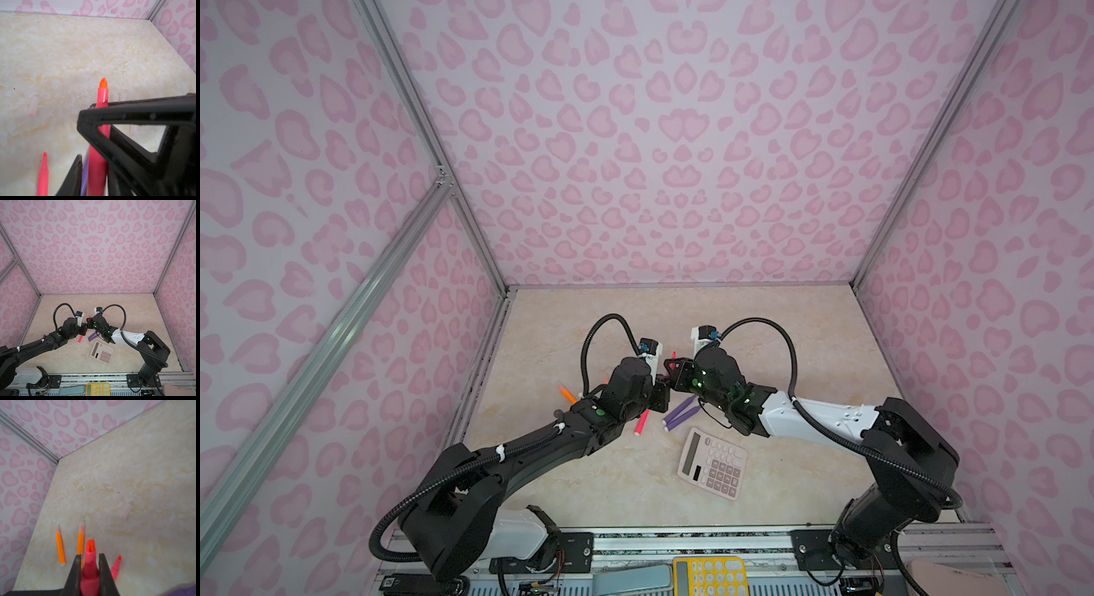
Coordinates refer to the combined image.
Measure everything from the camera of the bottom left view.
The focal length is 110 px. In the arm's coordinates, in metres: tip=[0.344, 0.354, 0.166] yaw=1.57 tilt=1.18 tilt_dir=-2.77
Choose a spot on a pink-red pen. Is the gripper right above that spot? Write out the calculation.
Pink-red pen: at (90, 571)
Going straight down, the gripper lands at: (146, 567)
Gap right in the picture ≈ 0.016 m, ignoring height (the point only appears left of the landing spot because of the viewpoint)
Gap up in the picture ≈ -0.008 m
Picture right, in the arm's axes = (cos(yaw), sin(yaw)) = (cos(1.57), sin(1.57)) = (0.001, 1.000)
Picture up, in the arm's axes = (-sin(yaw), cos(yaw)) = (-1.000, 0.001)
Move = gap right × picture right + gap up × picture up = 0.016 × (0.001, 1.000) + (-0.008) × (-1.000, 0.001) = (0.008, 0.016) m
New position = tip + move = (0.344, 0.354) + (0.008, 0.016) = (0.352, 0.370) m
Length of the move = √(0.008² + 0.016²) = 0.018 m
Lined up (within 0.02 m)? 0.018 < 0.02, so yes
